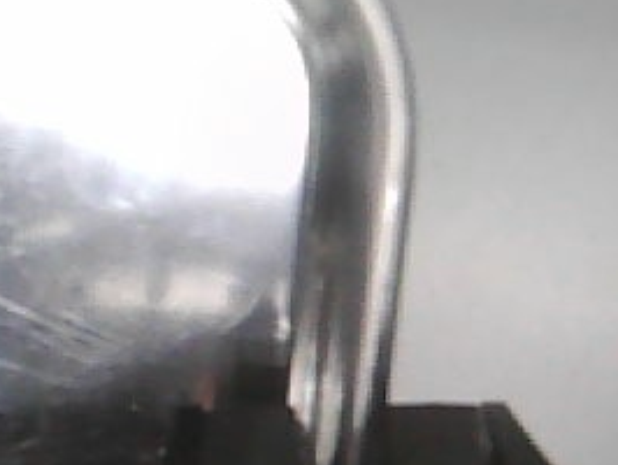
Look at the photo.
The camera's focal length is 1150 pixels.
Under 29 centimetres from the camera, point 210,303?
Yes.

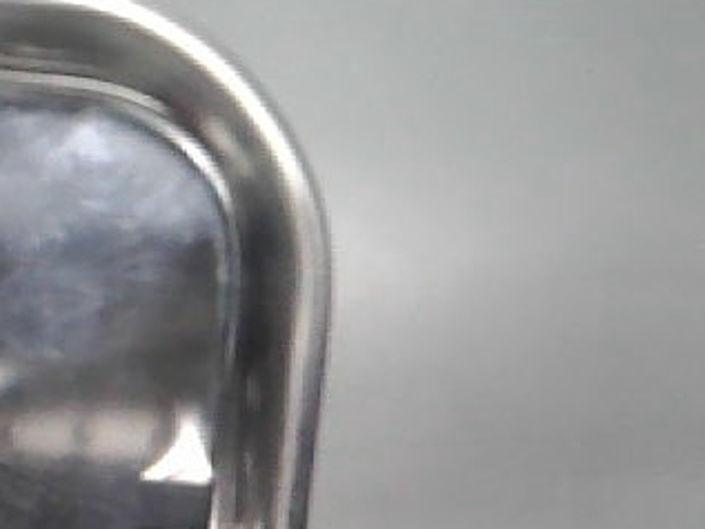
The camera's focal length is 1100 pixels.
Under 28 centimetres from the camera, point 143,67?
Yes.

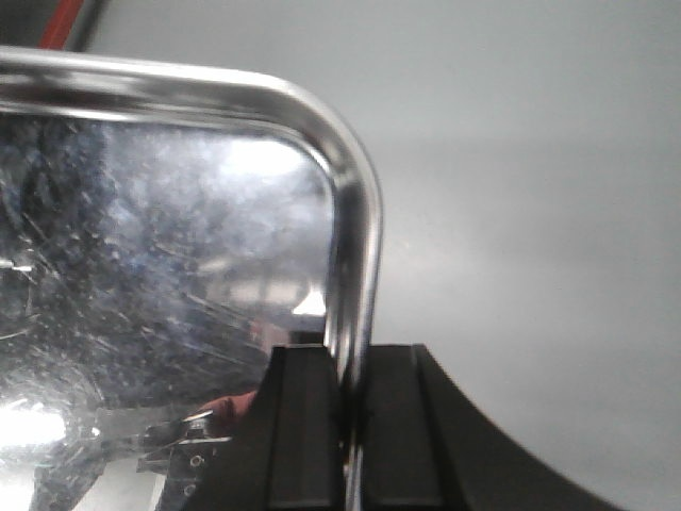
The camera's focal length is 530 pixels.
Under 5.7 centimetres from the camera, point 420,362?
No.

